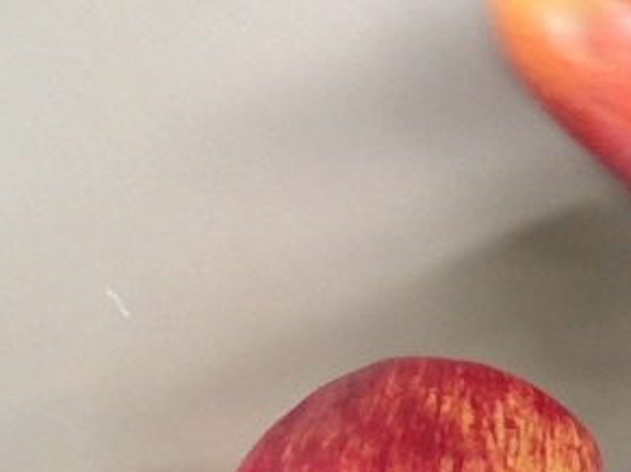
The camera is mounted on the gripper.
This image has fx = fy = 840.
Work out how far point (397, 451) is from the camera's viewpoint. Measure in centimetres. Roughly 12.5cm.
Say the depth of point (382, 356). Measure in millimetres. Roughly 301mm.
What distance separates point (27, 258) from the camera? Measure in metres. Roughly 0.323m.
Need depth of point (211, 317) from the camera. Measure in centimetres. Roughly 31.3cm.
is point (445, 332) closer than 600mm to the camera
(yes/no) Yes.
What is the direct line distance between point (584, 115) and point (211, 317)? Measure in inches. Roughly 6.2in.
